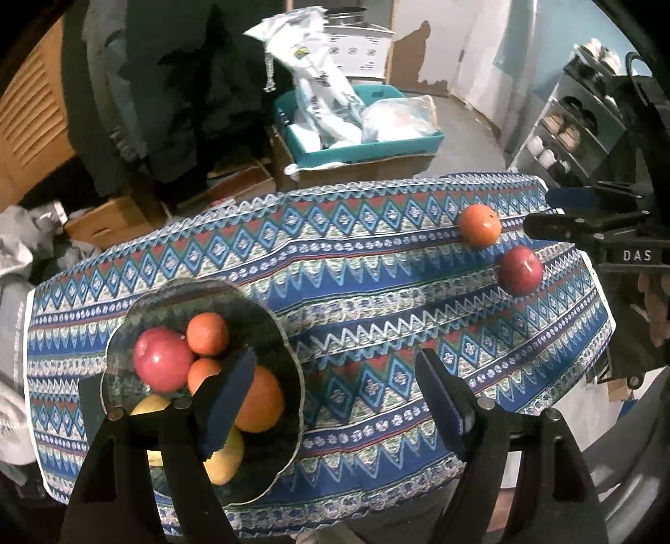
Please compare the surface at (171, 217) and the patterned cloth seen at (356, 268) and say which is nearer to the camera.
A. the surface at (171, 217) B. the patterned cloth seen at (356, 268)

B. the patterned cloth seen at (356, 268)

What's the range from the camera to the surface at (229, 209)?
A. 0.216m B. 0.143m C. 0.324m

C. 0.324m

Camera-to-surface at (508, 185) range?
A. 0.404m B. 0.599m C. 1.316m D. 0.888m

A. 0.404m

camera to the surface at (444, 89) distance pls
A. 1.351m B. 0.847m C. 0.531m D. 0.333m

A. 1.351m

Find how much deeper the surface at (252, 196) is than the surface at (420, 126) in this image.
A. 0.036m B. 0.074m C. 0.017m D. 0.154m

D. 0.154m

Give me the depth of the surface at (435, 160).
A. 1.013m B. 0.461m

A. 1.013m

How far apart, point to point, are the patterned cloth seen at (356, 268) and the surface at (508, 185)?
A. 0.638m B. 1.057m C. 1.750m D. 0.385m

D. 0.385m

